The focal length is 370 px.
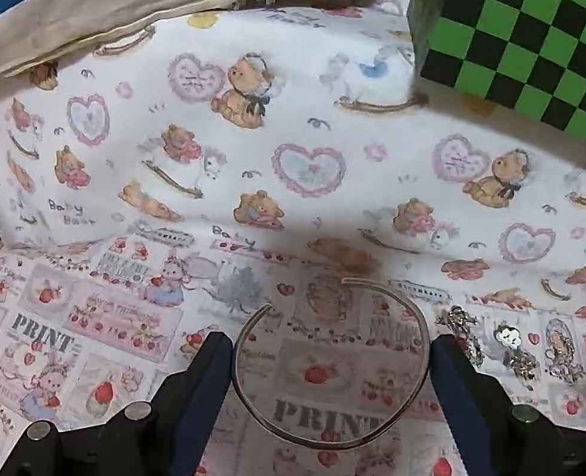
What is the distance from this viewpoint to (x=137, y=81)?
0.162m

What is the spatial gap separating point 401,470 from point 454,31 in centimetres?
18.7

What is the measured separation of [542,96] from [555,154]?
4.8 cm

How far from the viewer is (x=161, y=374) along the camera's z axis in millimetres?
171

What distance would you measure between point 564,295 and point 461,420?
0.672 feet

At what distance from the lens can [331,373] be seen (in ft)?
0.589

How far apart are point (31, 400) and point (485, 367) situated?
0.265 m

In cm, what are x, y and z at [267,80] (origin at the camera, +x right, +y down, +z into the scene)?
(-1.3, -7.1, 15.5)

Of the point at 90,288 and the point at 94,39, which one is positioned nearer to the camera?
the point at 94,39

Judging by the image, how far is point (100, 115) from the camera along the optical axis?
17.7 cm

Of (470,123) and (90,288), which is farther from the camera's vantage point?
(90,288)

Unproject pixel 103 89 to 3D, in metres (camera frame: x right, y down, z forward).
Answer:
(-0.103, -0.079, 0.167)

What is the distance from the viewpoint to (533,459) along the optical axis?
0.050 meters

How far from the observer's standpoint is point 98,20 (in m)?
0.134

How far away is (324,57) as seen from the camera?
0.145 metres

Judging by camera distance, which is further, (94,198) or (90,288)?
(94,198)

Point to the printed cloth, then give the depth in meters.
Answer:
[33,353], 0.167 meters

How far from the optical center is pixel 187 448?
0.227ft
